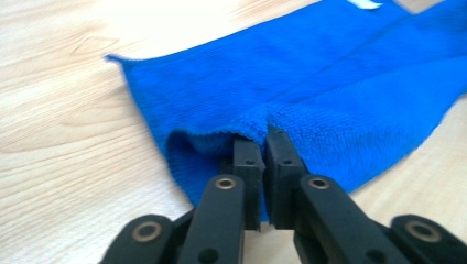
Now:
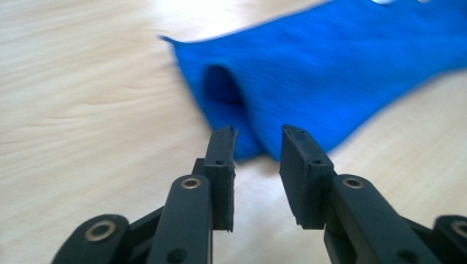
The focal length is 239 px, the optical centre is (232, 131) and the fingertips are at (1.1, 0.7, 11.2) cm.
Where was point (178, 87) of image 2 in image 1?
[133, 121]
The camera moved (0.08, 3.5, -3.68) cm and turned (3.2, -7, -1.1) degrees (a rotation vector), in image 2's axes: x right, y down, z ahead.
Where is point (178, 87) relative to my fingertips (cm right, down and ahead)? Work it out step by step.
Match in image 1: (133, 121)
Lens distortion: small
Corrected for the turn = (133, 121) rotated by (-3.2, 7, 1.1) degrees = (166, 133)
Parallax in y = 133 - 87 = 46 px
Pixels from centre = 133 - 131 = 2 px
Depth = (focal length * move down - pixels from centre * move ahead) / parallax = (239 * 3.5 - 2 * (-3.68)) / 46 = (836.5 - (-7.36)) / 46 = 843.86 / 46 = 18.3 cm
Right of the camera = (x - centre x) * depth / focal length = (178 - 232) * 18.3 / 239 = -4.1 cm
Down from the camera = (y - centre y) * depth / focal length = (87 - 131) * 18.3 / 239 = -3.4 cm
Offset = (right, down, depth) - fingertips = (-4.1, -3.4, 18.3) - (1.1, 0.7, 11.2) = (-5.2, -4.1, 7.1) cm
Between the fingers? no
